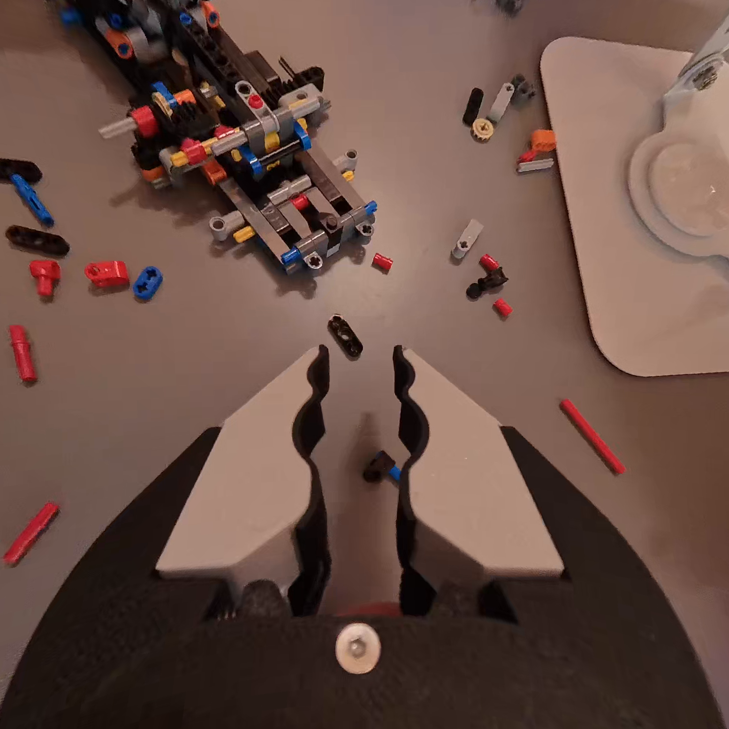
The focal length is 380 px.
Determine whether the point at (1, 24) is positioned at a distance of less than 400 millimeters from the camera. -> Yes
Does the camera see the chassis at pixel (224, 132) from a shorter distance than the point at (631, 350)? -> Yes
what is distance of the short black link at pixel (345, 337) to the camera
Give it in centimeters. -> 18.7 centimeters
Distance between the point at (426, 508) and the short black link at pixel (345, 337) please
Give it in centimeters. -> 12.5 centimeters
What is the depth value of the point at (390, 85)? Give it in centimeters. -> 23.0 centimeters
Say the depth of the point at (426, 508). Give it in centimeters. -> 7.2 centimeters
